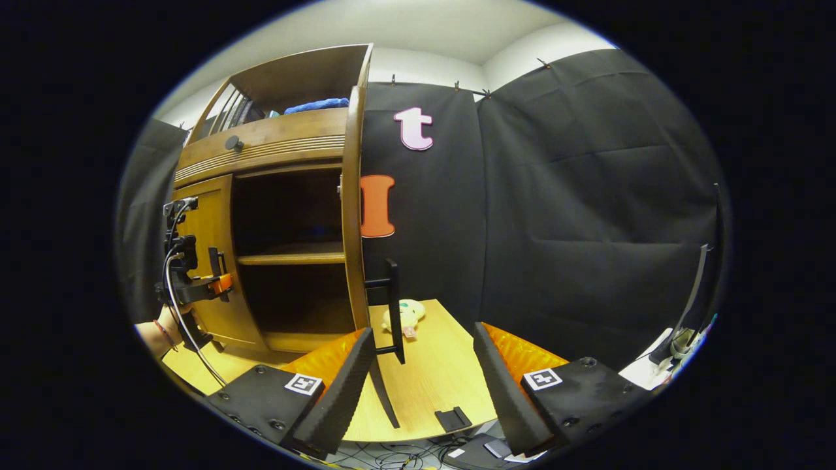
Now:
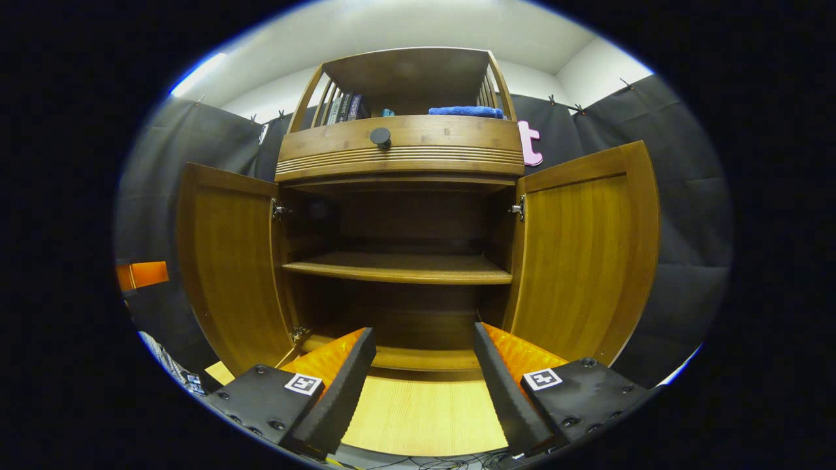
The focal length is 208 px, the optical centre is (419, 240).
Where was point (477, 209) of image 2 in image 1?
hidden
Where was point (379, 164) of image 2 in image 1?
[232, 165]
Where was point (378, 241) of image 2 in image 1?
[262, 234]
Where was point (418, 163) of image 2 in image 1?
[257, 160]
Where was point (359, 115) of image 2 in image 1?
[247, 119]
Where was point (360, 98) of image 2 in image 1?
[251, 104]
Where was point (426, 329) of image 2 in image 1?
[309, 316]
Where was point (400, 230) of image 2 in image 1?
[278, 222]
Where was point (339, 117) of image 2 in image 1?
[231, 123]
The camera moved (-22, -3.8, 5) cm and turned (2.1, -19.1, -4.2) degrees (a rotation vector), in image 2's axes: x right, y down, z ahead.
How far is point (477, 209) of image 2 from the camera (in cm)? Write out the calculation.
Same point in image 1: hidden, so can't triangulate
Depth by eye ≈ 74.6 cm
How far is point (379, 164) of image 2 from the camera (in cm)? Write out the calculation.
Same point in image 1: (232, 165)
Lens distortion: too large to triangulate
Depth by eye ≈ 39.6 cm
